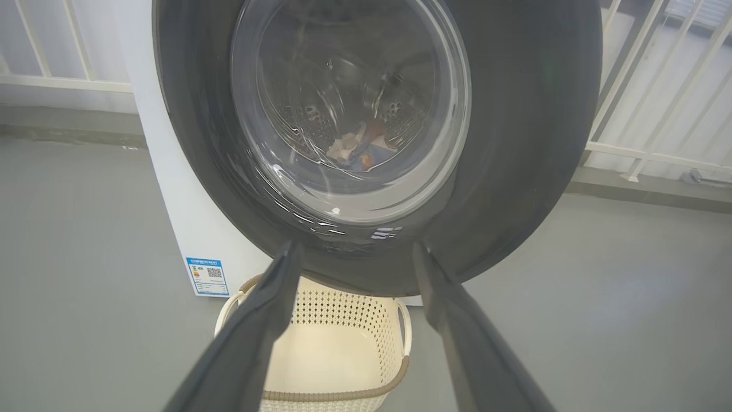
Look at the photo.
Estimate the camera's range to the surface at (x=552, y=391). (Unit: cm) Approx. 50.0 cm
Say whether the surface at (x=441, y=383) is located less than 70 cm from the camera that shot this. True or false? True
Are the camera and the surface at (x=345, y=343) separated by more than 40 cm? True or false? True
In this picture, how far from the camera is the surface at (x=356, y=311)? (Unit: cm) Approx. 52.8 cm
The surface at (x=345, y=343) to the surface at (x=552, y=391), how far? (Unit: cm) Approx. 39.3 cm
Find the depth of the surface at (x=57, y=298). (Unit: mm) Approx. 512 mm
